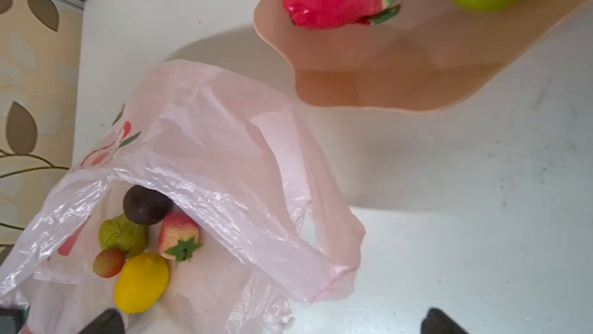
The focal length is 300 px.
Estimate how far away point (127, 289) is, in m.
0.39
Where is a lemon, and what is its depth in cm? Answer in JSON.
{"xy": [140, 283], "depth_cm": 39.6}
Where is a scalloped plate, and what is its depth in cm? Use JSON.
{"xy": [390, 79], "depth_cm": 23.6}
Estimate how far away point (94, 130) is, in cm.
63.8
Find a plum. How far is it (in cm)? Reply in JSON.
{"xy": [146, 203], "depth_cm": 41.3}
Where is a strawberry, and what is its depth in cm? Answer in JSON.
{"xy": [178, 236], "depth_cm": 37.0}
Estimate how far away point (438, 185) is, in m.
0.23
